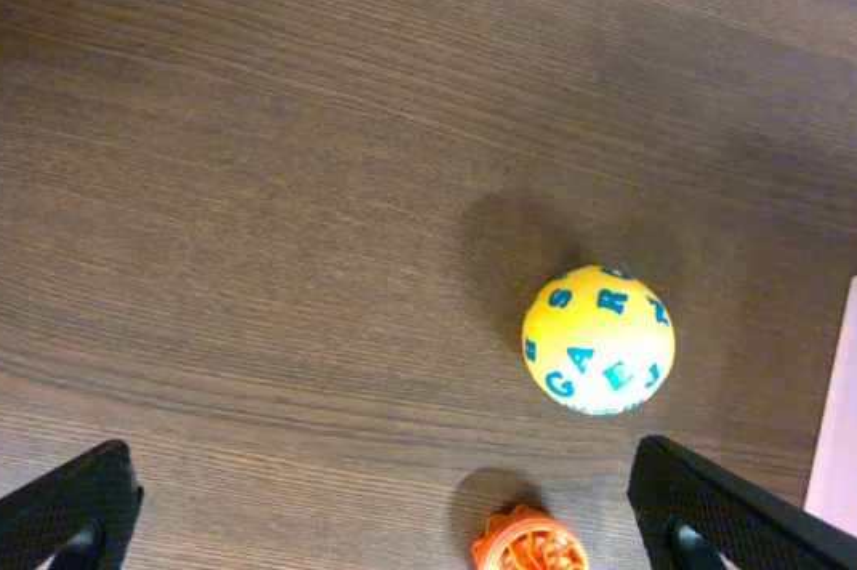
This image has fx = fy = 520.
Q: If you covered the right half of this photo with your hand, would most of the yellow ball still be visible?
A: no
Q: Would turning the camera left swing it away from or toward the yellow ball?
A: away from
